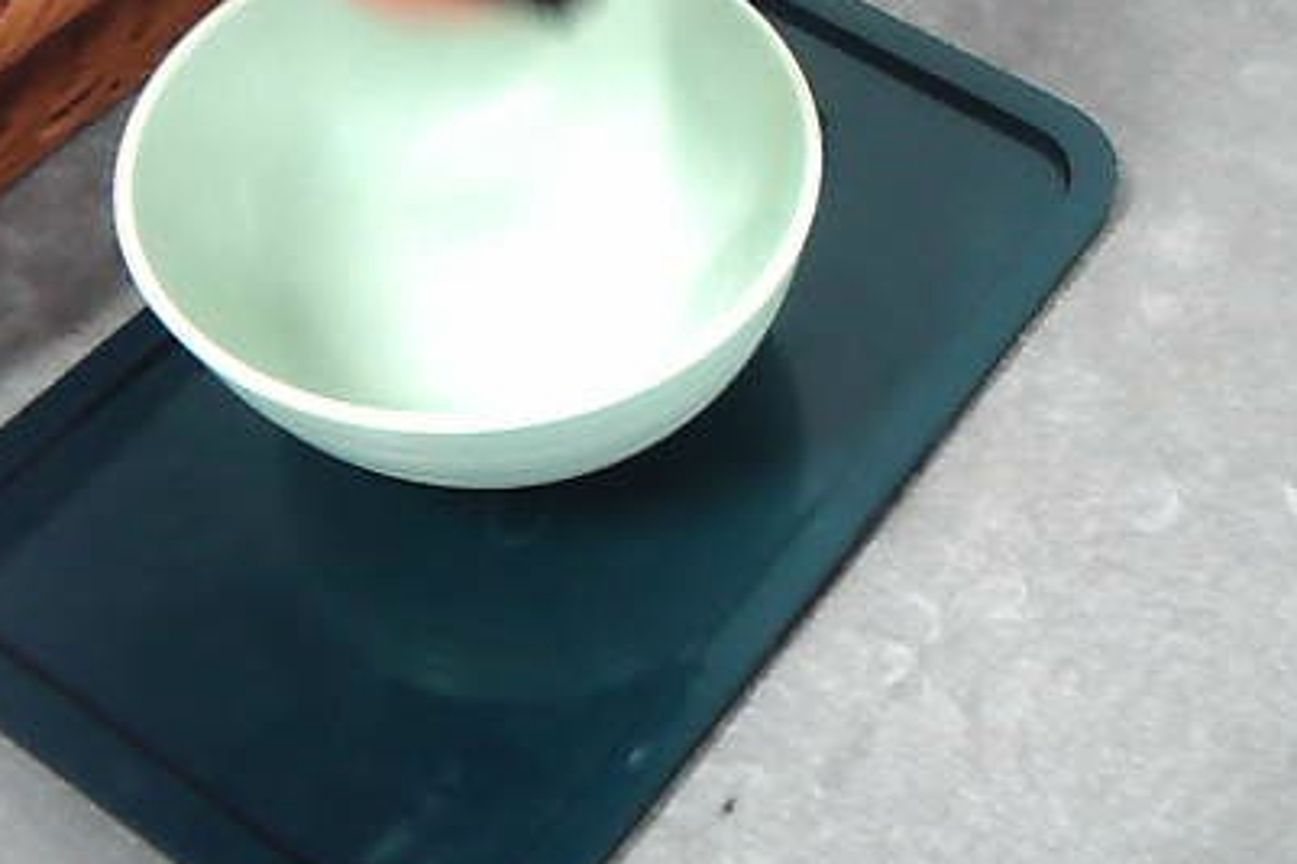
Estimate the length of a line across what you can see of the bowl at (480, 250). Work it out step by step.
Real span: about 12.7 cm
Edges: (120, 244), (817, 196)
Span in pixels = sqrt((817 - 120)^2 + (244 - 196)^2) = 699 px
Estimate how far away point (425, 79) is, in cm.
32.5
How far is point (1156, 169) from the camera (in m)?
0.375
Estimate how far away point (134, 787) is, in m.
0.279
